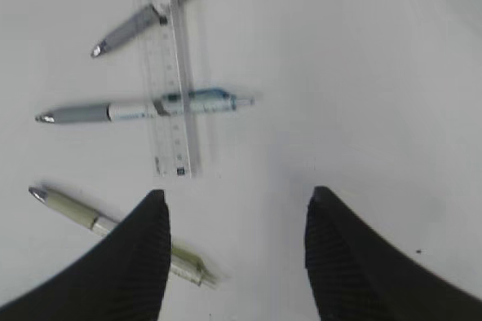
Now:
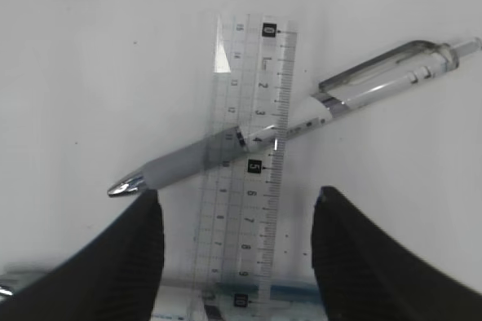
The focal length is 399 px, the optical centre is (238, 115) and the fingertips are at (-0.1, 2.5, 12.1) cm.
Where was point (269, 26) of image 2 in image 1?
out of view
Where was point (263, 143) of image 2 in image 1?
[164, 8]
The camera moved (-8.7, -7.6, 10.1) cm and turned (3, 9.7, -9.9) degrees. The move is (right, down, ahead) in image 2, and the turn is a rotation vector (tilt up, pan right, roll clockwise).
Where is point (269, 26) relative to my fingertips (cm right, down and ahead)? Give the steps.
Same point in image 1: out of view, so can't triangulate
Depth ≈ 14.7 cm
Right of the camera = (x - centre x) · depth / focal length = (269 - 238) · 14.7 / 399 = 1.1 cm
Down from the camera = (y - centre y) · depth / focal length = (26 - 115) · 14.7 / 399 = -3.3 cm
From the fingertips = (right, down, depth) - fingertips = (1.1, -3.3, 14.7) - (-0.1, 2.5, 12.1) = (1.2, -5.8, 2.6) cm
Between the fingers? no
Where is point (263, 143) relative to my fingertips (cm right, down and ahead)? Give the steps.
Same point in image 1: (164, 8)
Lens distortion: small
Without the rotation = (164, 8) rotated by (-3, -9.7, 9.9) degrees = (112, 9)
Disparity in x = 112 - 263 = -151 px
Pixels from centre = 112 - 238 = -126 px
Depth = (focal length · move right - pixels from centre · move ahead) / disparity = (399 · (-8.7) - (-126) · 10.1) / (-151) = (-3471.3 - (-1272.6)) / (-151) = -2198.7 / (-151) = 14.6 cm
Right of the camera = (x - centre x) · depth / focal length = (263 - 238) · 14.6 / 399 = 0.9 cm
Down from the camera = (y - centre y) · depth / focal length = (143 - 115) · 14.6 / 399 = 1.0 cm
From the fingertips = (right, down, depth) - fingertips = (0.9, 1.0, 14.6) - (-0.1, 2.5, 12.1) = (1.0, -1.5, 2.5) cm
Between the fingers? no
